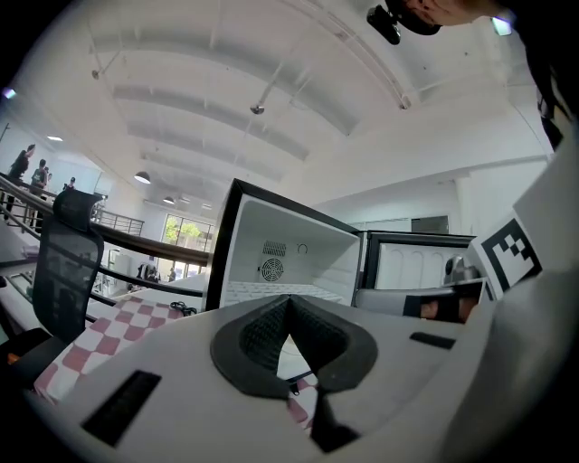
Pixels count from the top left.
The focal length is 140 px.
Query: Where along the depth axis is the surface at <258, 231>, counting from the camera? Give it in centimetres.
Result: About 43.5 cm
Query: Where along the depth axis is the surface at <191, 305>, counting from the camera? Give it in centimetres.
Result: About 52.7 cm
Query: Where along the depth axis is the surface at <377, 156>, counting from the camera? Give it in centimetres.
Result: About 182.3 cm
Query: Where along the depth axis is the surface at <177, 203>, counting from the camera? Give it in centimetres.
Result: About 460.7 cm
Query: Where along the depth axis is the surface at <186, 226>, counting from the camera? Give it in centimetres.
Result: About 473.5 cm
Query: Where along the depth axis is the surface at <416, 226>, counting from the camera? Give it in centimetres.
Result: About 262.6 cm
